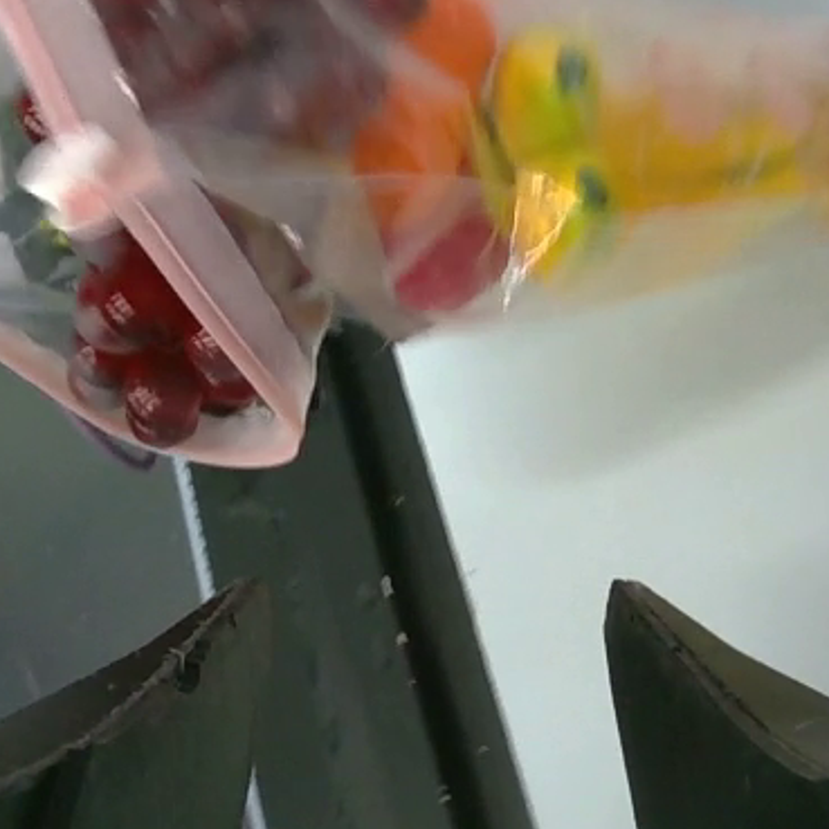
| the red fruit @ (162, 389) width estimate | 20 millimetres |
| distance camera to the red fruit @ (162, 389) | 226 millimetres |
